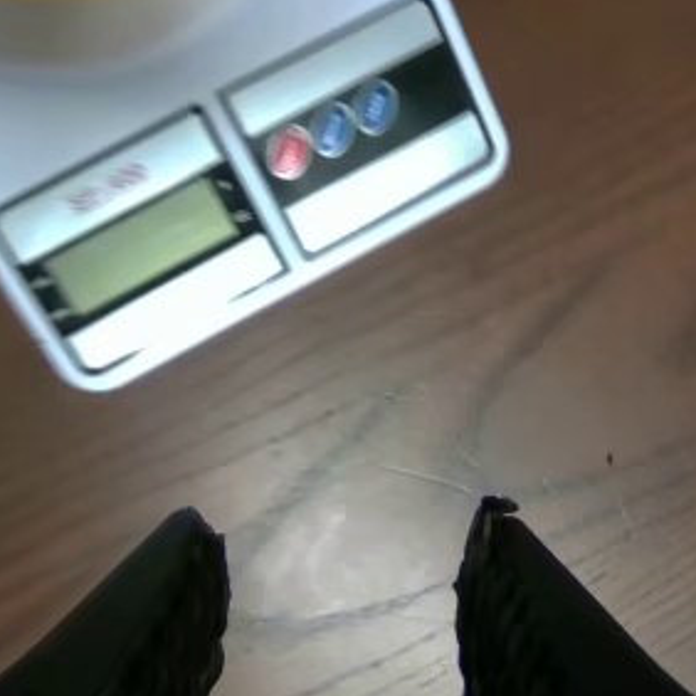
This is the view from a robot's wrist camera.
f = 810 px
the small display at (x=178, y=228) width: 19 mm
the small display at (x=178, y=228) end-to-end length: 52 mm
